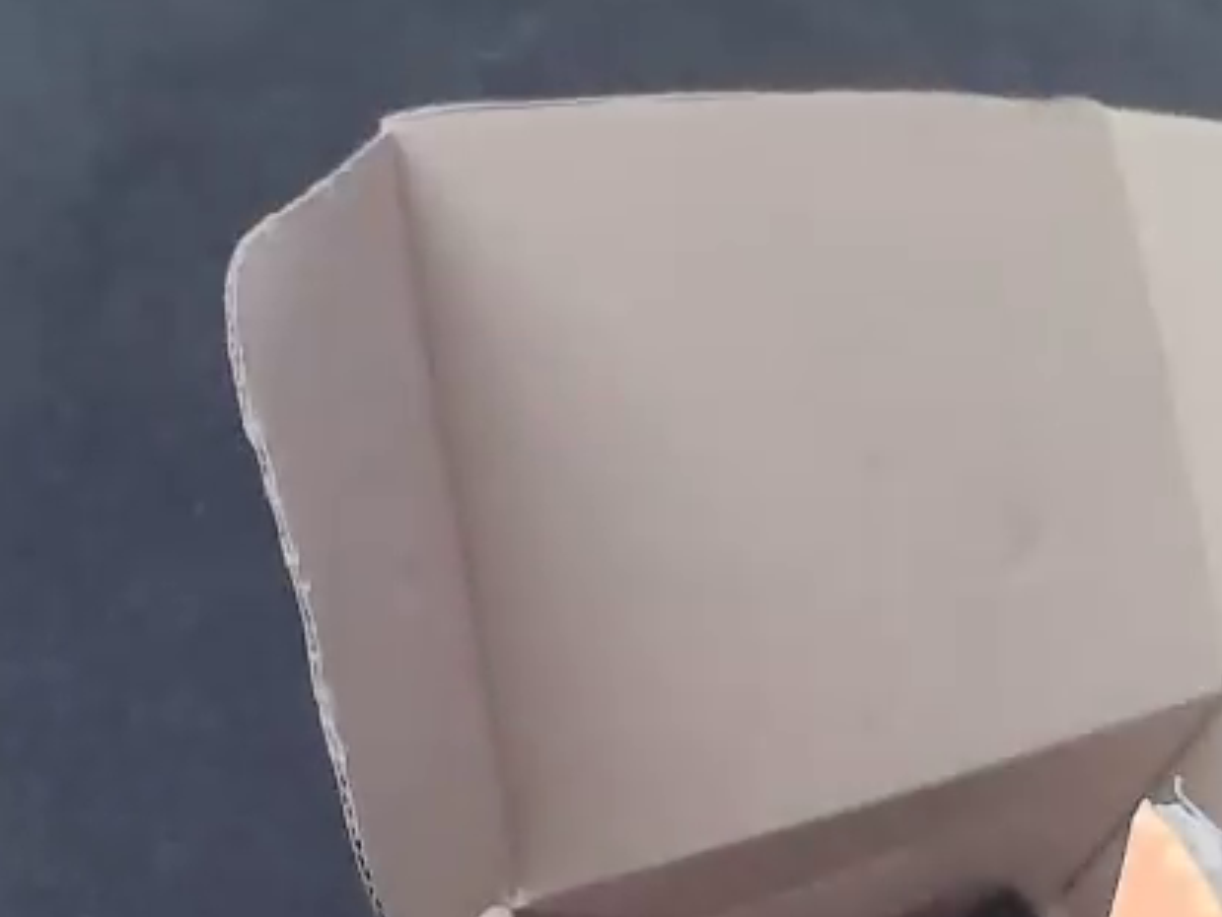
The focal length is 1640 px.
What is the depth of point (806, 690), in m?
0.28
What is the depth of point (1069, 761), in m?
0.31
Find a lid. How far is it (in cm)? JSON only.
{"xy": [761, 462], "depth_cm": 28.0}
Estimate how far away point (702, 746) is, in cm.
27.0
